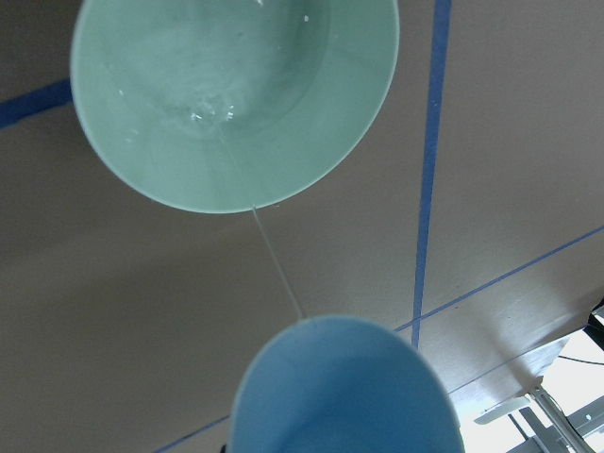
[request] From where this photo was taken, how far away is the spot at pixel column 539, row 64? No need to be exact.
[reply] Its depth is about 28 centimetres.
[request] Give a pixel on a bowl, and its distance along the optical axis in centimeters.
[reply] column 235, row 93, 20 centimetres
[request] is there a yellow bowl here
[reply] No.
